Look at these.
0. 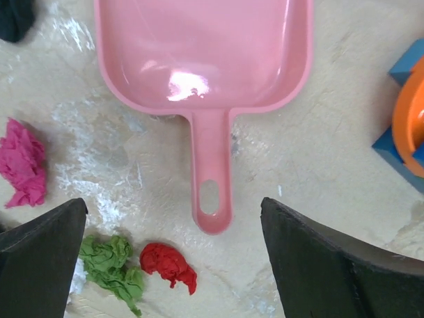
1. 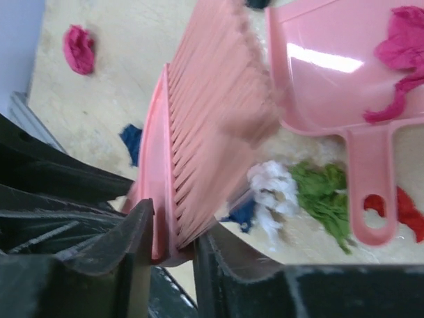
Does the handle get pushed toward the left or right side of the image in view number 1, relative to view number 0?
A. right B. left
A
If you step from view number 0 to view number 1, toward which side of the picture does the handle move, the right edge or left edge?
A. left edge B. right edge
B
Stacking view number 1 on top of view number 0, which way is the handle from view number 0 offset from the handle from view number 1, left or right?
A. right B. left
B
